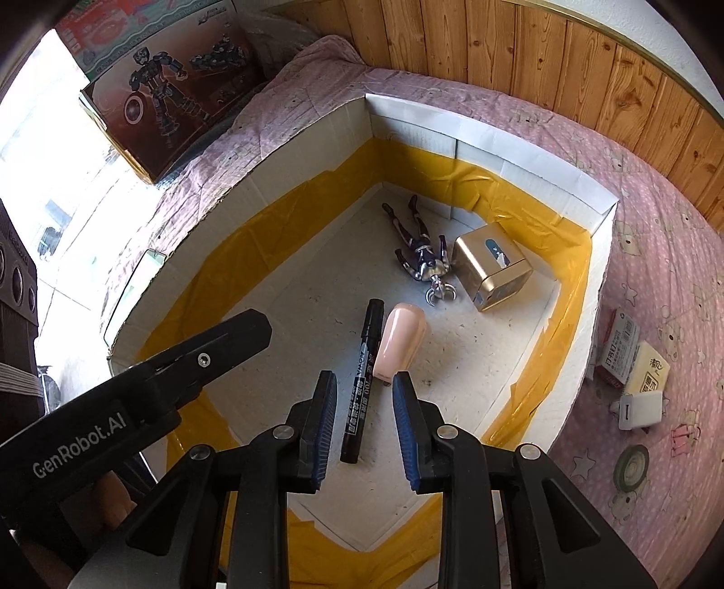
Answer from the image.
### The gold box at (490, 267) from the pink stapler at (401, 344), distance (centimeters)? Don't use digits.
Nine centimetres

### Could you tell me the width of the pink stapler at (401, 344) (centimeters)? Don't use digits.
Three centimetres

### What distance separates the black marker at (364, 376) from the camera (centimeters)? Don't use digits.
Twenty-one centimetres

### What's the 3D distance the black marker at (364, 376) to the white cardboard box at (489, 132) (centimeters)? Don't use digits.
Twenty-one centimetres

